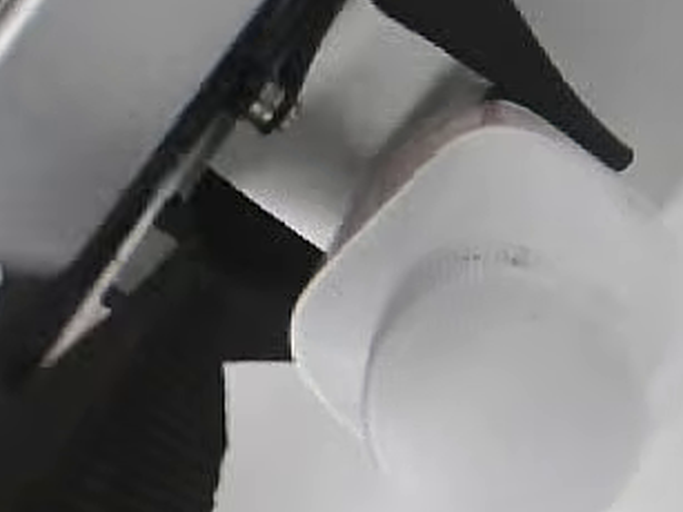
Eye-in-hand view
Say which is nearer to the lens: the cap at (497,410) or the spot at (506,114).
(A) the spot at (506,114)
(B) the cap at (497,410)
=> (B) the cap at (497,410)
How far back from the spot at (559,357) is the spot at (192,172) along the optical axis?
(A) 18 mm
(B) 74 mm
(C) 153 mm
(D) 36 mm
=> (B) 74 mm
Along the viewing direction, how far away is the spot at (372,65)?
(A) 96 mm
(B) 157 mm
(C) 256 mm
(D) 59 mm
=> (C) 256 mm
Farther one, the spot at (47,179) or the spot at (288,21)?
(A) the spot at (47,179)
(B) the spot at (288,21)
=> (B) the spot at (288,21)
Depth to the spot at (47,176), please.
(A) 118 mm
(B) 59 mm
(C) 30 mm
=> (A) 118 mm
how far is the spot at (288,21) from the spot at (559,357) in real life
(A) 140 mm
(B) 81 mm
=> (B) 81 mm
